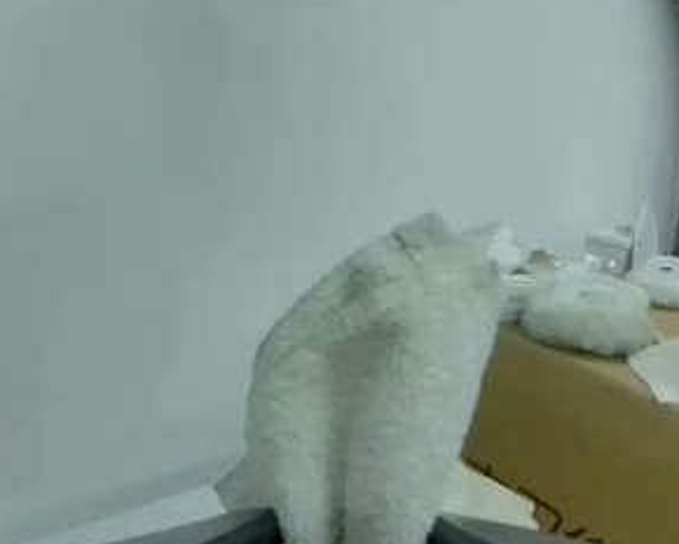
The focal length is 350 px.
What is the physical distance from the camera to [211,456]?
0.475 m

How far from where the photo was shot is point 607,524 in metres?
0.281

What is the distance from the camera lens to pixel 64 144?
12.73 inches

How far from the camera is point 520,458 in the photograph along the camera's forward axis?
1.276ft

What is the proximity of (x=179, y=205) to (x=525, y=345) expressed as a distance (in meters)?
0.454

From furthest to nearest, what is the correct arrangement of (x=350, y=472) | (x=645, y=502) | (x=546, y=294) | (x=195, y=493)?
(x=546, y=294)
(x=195, y=493)
(x=645, y=502)
(x=350, y=472)

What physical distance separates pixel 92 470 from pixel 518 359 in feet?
1.917

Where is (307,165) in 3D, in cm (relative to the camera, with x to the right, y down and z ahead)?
(-4.4, -15.0, 49.6)

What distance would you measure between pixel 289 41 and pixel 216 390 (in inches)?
19.29

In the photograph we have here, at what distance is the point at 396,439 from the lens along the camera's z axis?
0.087m

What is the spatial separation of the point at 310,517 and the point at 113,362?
0.408 meters

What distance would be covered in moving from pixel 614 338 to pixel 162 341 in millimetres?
551

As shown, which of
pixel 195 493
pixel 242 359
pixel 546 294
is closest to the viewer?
pixel 195 493

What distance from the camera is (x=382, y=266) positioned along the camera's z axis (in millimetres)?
109

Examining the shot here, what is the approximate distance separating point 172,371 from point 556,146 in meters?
1.076

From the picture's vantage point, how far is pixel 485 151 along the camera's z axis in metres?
0.716

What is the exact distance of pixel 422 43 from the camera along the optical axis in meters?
0.575

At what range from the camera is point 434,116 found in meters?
0.616

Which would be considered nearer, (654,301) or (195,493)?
(195,493)

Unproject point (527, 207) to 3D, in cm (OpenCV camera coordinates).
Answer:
(48.3, -17.9, 85.5)

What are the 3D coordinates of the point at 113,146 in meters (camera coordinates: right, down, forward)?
(-0.248, -0.146, 0.355)

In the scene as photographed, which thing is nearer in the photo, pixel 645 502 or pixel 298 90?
pixel 645 502

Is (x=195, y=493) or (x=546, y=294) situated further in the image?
(x=546, y=294)
